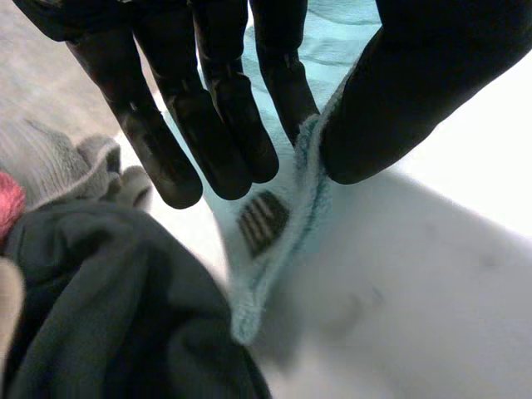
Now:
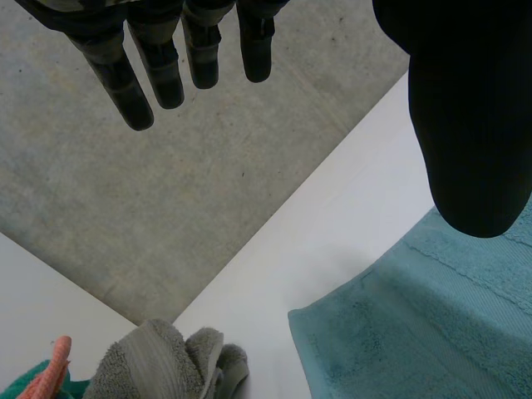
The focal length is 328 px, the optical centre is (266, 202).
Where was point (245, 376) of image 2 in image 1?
[147, 187]
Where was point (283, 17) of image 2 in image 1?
out of view
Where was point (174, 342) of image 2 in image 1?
[55, 137]
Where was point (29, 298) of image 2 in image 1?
out of view
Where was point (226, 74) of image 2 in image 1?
out of view
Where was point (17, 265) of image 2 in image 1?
out of view
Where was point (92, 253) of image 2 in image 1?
out of view
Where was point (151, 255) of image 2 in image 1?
[41, 99]
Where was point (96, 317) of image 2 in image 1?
out of view
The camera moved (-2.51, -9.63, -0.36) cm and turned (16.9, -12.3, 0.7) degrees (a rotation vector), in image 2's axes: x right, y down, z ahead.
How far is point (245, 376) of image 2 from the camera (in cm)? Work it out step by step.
Same point in image 1: (147, 187)
Lens distortion: small
Without the rotation = (147, 187) rotated by (-16.9, 12.3, -0.7) degrees = (221, 285)
Parallax in y = 285 - 376 = -91 px
Pixels from centre = 285 - 202 = 83 px
Depth = (focal length * move down - pixels from centre * move ahead) / parallax = (328 * (-9.63) - 83 * (-0.36)) / (-91) = (-3158.64 - (-29.88)) / (-91) = -3128.76 / (-91) = 34.4 cm
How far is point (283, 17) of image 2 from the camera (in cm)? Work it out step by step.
Same point in image 1: out of view, so can't triangulate
Depth by eye ≈ 59.6 cm
